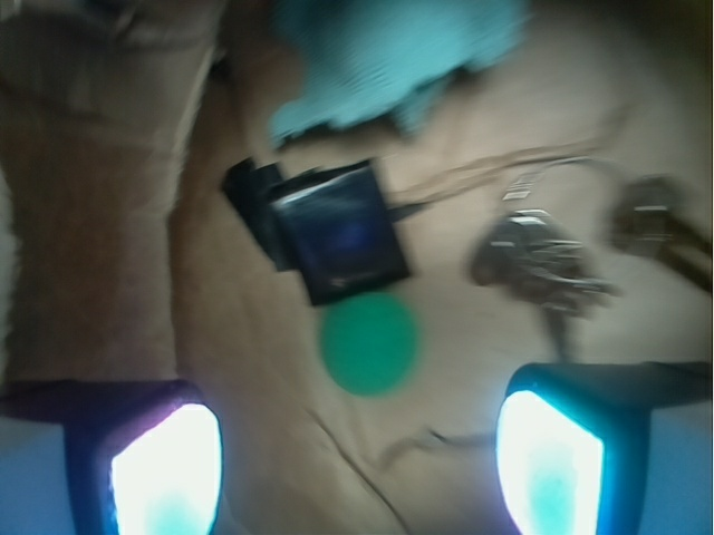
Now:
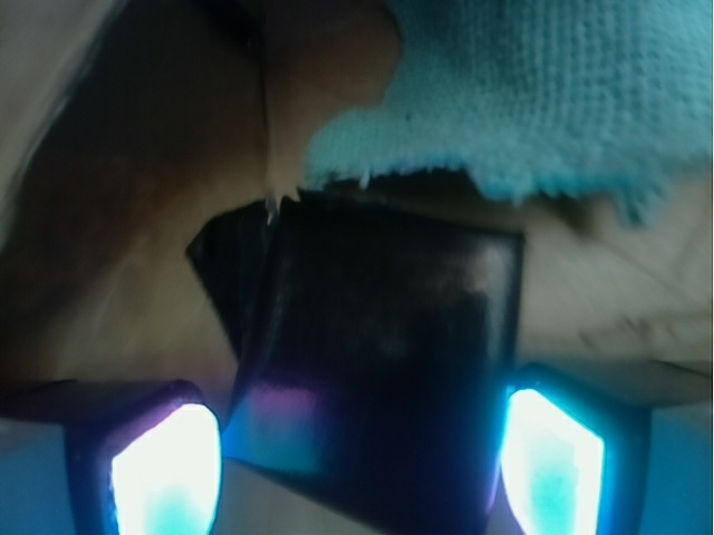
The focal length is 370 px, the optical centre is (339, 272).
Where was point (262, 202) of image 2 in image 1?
[249, 158]
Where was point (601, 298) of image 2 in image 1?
[417, 171]
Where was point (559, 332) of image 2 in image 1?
[401, 191]
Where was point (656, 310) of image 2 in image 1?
[441, 172]
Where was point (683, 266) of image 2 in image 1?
[451, 150]
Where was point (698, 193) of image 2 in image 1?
[455, 114]
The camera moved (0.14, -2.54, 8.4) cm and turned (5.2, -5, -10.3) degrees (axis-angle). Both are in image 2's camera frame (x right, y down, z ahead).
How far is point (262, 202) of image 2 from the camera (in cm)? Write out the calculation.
In image 1: (249, 158)
Lens distortion: small
Corrected for the turn = (249, 158) rotated by (-5.2, 5, 10.3) degrees = (302, 184)
Parallax in x = 302 - 262 = 40 px
Pixels from centre = 302 - 339 = -37 px
Depth = (focal length × move right - pixels from centre × move ahead) / parallax = (370 × 0.14 - (-37) × 8.4) / 40 = (51.8 - (-310.8)) / 40 = 362.6 / 40 = 9.1 cm
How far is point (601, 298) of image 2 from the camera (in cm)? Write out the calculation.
In image 1: (417, 171)
Lens distortion: too large to triangulate
Depth ≈ 6.7 cm
